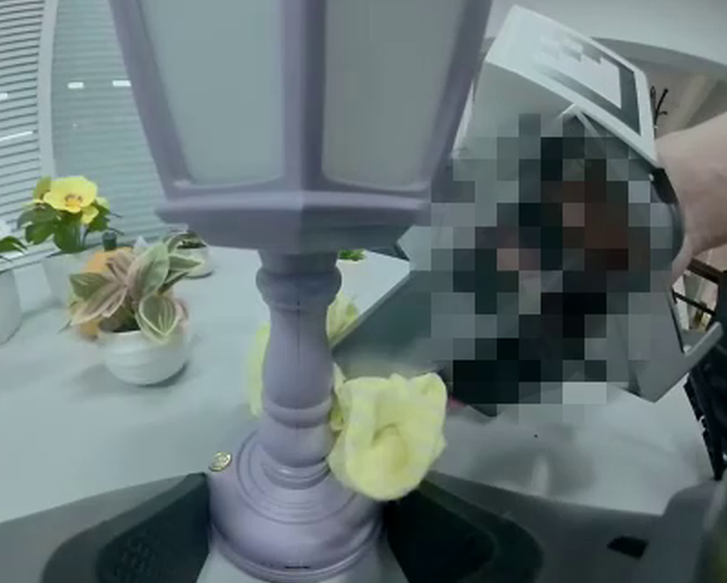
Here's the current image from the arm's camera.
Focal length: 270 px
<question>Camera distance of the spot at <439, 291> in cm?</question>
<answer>8.3 cm.</answer>
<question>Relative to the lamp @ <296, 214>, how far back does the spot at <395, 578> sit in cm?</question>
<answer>2.8 cm.</answer>
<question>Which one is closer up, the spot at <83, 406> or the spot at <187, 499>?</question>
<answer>The spot at <187, 499>.</answer>
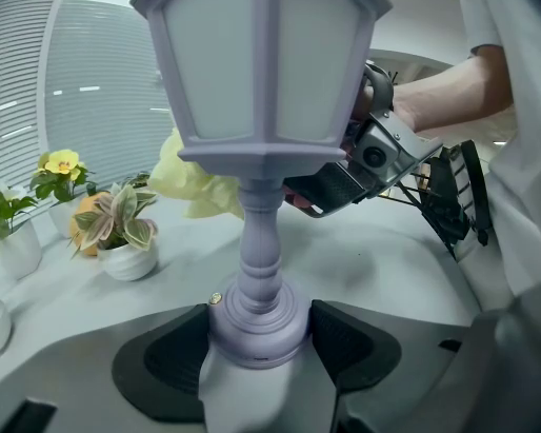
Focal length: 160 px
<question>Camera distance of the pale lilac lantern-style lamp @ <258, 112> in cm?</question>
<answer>3.4 cm.</answer>
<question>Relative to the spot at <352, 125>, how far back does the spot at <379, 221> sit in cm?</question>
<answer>14.5 cm.</answer>
